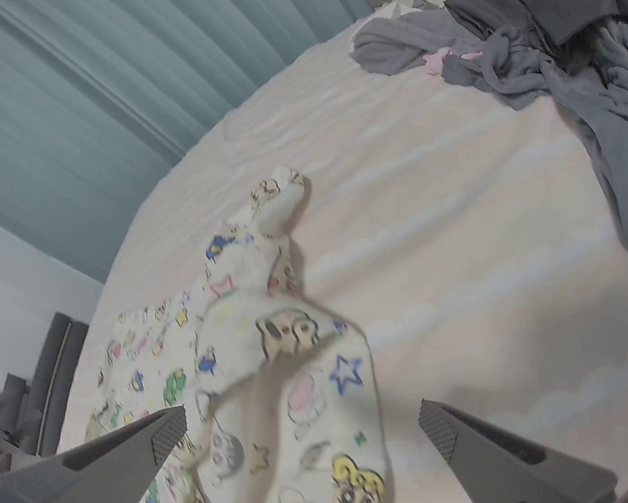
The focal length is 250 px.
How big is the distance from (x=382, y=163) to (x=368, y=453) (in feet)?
0.784

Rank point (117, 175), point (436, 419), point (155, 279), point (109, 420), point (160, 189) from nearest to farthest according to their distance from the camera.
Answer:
point (436, 419) → point (109, 420) → point (155, 279) → point (160, 189) → point (117, 175)

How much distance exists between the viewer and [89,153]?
1170 mm

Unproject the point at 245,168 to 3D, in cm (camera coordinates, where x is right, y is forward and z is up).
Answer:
(-12.5, 45.0, 15.6)

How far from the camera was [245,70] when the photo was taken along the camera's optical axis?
44.11 inches

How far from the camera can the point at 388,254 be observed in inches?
7.05

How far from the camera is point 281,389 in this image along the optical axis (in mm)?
163

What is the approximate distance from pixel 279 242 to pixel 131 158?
1620mm

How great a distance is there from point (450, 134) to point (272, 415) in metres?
0.285

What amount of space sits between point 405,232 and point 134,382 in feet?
1.351

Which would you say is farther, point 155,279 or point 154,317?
point 155,279

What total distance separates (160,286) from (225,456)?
37.4 cm

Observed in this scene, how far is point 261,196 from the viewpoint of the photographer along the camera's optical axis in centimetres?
30.7

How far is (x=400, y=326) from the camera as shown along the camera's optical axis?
0.478 ft

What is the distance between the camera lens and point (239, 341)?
5.68 inches

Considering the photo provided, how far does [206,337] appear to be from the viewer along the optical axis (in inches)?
6.18

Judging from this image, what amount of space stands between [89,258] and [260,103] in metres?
2.117

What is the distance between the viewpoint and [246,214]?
33.6cm

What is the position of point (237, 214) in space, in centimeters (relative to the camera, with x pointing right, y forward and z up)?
(-10.9, 35.3, 5.5)

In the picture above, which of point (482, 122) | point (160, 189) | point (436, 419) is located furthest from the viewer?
point (160, 189)

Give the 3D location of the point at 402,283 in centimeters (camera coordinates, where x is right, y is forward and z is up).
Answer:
(5.9, 16.1, -2.0)

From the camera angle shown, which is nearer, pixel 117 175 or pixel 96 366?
pixel 96 366
